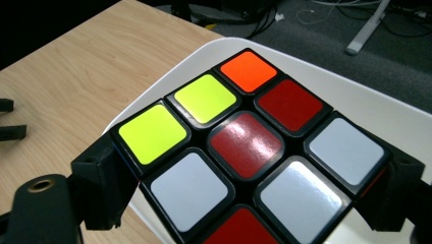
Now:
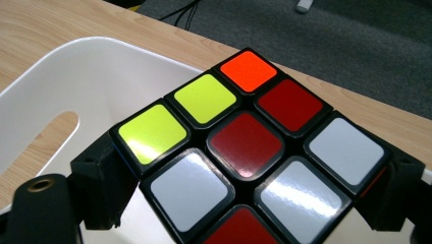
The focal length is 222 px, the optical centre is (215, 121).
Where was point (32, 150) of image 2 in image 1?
hidden
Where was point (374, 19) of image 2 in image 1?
[430, 67]
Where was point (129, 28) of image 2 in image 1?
hidden
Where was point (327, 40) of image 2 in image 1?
[376, 81]
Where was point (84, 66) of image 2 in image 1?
[218, 57]
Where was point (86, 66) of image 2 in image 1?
[219, 57]
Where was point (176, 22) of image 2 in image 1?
hidden
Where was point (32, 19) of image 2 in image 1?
[145, 35]
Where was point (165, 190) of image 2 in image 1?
moved
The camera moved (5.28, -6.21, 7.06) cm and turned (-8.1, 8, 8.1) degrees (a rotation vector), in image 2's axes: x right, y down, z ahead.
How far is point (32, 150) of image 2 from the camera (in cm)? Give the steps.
Match in image 1: hidden, so can't triangulate
Estimated depth ≈ 27.0 cm
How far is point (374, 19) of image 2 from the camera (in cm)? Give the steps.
Match in image 1: (430, 67)
Lens distortion: small
Corrected for the turn = (430, 67) rotated by (8.1, -8, -8.1) degrees = (375, 14)
Disparity in y = 14 - 19 = -5 px, too small to triangulate
Estimated depth ≈ 127.6 cm
